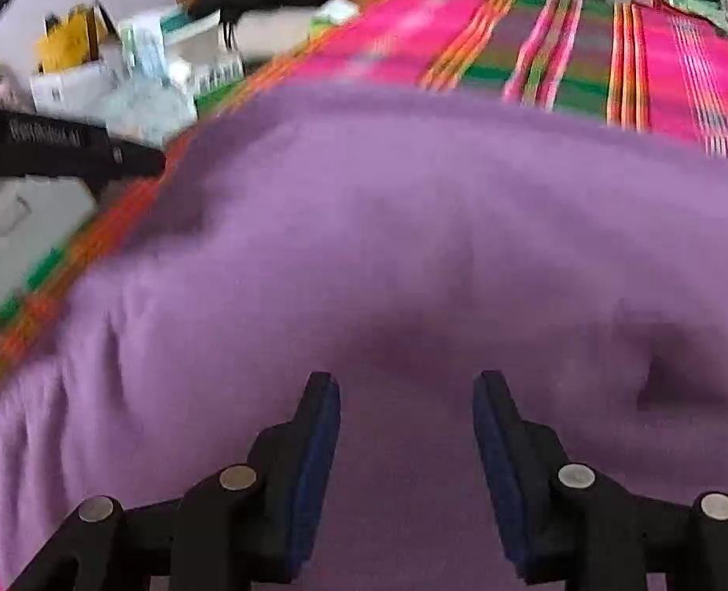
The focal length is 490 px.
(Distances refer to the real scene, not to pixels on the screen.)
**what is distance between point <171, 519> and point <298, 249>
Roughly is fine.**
16 cm

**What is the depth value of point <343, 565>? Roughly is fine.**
14 cm

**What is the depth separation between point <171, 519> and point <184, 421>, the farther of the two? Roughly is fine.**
11 cm

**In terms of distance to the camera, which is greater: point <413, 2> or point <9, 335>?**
Point <413, 2>

